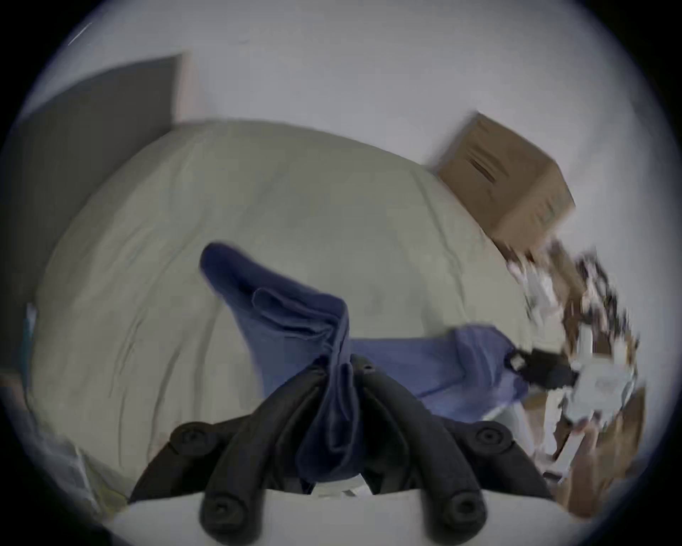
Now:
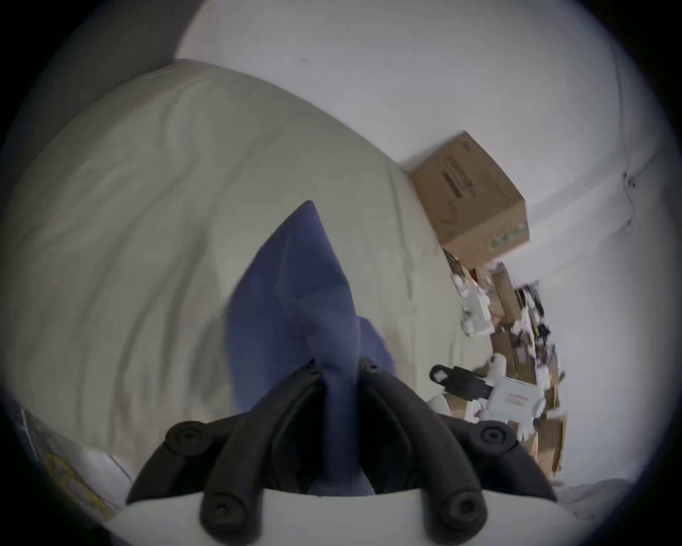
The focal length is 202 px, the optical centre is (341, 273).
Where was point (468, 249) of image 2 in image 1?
[517, 231]
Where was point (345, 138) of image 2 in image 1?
[361, 154]
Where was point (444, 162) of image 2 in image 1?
[466, 149]
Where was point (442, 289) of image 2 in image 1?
[499, 283]
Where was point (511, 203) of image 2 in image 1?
[544, 170]
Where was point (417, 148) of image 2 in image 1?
[435, 143]
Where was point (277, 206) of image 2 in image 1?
[300, 234]
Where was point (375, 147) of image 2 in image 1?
[395, 154]
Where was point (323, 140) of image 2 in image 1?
[339, 161]
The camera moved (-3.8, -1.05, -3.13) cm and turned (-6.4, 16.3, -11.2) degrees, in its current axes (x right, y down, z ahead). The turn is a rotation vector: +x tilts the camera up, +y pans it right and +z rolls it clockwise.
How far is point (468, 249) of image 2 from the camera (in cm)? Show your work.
Same point in image 1: (517, 231)
Lens distortion: too large to triangulate
Estimated depth: about 97.1 cm
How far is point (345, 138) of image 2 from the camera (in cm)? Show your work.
Same point in image 1: (361, 154)
Lens distortion: too large to triangulate
Estimated depth: about 82.6 cm
